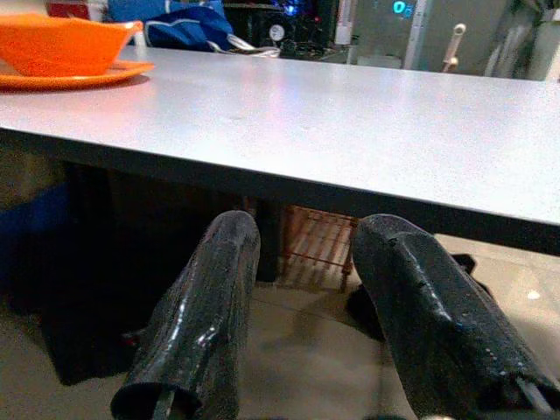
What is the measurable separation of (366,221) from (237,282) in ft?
0.14

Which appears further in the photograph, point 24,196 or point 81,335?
point 24,196

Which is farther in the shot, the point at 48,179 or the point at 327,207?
the point at 48,179

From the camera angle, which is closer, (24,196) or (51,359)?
(51,359)

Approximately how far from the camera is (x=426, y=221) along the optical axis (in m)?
0.20

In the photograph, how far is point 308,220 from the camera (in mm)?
1450

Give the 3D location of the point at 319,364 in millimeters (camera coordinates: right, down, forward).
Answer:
(100, 384, 877)

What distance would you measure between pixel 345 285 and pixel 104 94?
3.064 feet

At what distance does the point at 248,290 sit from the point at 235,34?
125.8 centimetres

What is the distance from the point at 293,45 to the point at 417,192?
960mm

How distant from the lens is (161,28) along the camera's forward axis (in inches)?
36.14

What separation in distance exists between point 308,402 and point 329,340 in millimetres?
185

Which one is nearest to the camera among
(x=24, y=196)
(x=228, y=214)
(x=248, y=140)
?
(x=228, y=214)

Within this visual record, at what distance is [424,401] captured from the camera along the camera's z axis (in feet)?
0.22

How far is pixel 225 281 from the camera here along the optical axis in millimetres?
66

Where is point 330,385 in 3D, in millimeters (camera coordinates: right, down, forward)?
(119, 412, 829)

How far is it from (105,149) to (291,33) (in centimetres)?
101.0

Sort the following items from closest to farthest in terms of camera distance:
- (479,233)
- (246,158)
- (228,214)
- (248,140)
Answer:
1. (228,214)
2. (479,233)
3. (246,158)
4. (248,140)

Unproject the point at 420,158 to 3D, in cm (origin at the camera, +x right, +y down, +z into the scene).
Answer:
(10.3, -3.6, 25.9)

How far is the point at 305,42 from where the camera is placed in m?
1.22

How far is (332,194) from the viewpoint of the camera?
21.0 centimetres

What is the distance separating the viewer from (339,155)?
25.5cm

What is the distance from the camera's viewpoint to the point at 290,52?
1.03m
